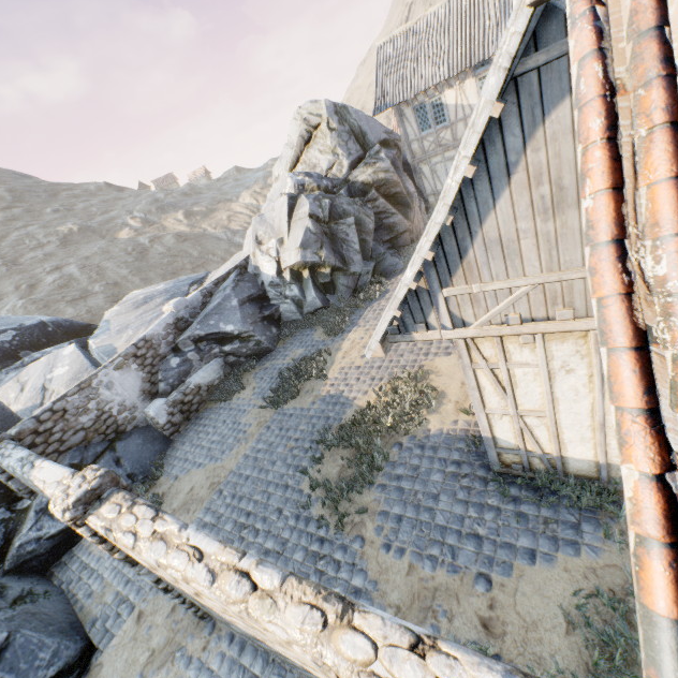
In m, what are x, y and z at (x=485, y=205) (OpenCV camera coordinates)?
(1.40, -1.28, 3.28)

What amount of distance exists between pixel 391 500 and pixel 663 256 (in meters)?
5.93

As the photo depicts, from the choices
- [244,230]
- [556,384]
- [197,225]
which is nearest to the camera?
[556,384]

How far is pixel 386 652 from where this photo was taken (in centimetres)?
206

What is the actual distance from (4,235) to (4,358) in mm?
62730

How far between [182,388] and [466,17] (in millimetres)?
20262

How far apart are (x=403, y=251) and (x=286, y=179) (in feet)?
20.5

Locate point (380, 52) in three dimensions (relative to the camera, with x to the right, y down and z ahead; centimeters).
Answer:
(224, -1556, 1866)

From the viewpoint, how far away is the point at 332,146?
1512 cm

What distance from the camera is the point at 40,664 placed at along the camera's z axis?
557 cm

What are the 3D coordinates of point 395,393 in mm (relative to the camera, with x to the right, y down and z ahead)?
(1367, 1313, 8337)

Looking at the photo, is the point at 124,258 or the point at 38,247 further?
the point at 38,247

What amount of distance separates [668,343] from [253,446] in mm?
9040

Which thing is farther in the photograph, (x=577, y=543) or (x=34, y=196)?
(x=34, y=196)

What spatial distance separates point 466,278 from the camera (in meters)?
3.82

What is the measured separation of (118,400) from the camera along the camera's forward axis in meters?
10.6

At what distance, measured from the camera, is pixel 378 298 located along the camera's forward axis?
1349cm

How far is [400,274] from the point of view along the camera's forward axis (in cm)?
1459

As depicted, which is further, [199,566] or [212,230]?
[212,230]

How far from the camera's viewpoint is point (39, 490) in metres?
7.50

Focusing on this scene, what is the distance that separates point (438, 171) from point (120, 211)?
7079 centimetres

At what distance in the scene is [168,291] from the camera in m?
18.8

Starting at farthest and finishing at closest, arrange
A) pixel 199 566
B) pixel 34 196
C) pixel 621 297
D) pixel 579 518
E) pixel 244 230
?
pixel 34 196
pixel 244 230
pixel 579 518
pixel 199 566
pixel 621 297
